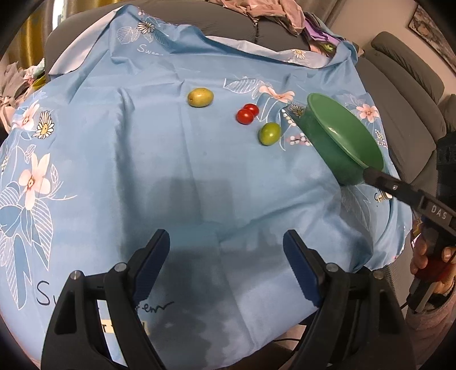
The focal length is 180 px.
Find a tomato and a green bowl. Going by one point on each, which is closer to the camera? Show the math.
Tomato: at (244, 116), depth ~ 27.6 cm
Green bowl: at (345, 154), depth ~ 21.4 cm
Comparison: 21.4 < 27.6
Closer: green bowl
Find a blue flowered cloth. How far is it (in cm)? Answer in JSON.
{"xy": [108, 158], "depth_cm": 15.9}
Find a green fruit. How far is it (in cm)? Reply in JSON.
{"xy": [201, 96], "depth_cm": 26.4}
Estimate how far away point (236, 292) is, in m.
0.141
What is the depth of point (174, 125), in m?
0.246
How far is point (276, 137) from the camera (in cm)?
26.0
